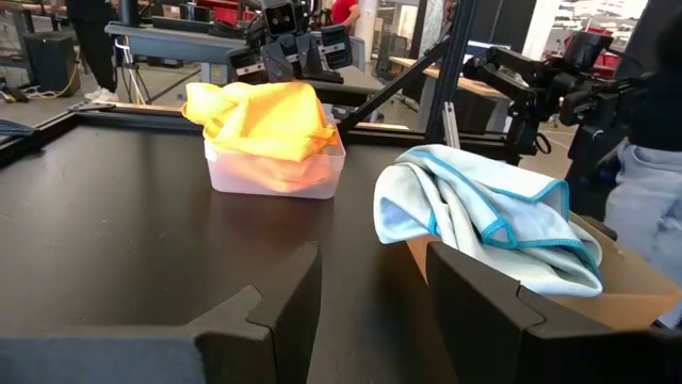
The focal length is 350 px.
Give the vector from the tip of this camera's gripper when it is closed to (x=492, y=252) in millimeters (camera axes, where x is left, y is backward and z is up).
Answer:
(-101, -147, -23)

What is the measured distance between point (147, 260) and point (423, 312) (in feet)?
0.872

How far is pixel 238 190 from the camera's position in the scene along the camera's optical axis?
1.545 feet

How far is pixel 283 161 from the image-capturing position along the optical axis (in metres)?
0.450

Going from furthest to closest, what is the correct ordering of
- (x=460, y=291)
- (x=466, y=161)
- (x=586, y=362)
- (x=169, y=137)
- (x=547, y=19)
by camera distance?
(x=547, y=19) > (x=169, y=137) > (x=466, y=161) > (x=460, y=291) > (x=586, y=362)

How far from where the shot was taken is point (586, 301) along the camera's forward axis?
253mm

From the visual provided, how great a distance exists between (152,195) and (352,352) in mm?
325

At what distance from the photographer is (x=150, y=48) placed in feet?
3.134

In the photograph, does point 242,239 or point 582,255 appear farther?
point 242,239

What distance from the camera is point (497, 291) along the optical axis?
7.1 centimetres

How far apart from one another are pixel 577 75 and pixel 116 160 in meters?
0.882

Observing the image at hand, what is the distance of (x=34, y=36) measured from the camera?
349.2cm

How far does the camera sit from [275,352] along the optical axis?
60mm

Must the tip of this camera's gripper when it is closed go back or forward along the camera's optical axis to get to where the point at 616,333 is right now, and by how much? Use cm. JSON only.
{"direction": "back", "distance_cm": 6.9}

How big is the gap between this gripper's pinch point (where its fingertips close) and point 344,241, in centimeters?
29.5

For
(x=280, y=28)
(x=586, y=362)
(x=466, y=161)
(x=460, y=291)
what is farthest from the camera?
(x=280, y=28)

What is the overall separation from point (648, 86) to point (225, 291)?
32.34 inches

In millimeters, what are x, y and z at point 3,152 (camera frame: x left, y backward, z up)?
(466, -468, 59)

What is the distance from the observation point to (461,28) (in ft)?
2.274

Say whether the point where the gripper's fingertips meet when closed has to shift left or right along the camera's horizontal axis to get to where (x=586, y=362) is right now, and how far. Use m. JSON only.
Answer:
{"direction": "right", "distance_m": 0.021}

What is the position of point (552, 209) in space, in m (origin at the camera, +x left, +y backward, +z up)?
(-0.167, -0.274, -0.011)

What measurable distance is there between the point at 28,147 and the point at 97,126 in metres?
0.141

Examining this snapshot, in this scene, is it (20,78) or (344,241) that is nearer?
(344,241)

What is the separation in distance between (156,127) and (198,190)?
0.983 ft

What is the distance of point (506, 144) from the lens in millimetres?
868

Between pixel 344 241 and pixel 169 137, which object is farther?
pixel 169 137

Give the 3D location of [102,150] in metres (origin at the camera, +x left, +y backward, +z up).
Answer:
(0.382, -0.541, 0.070)
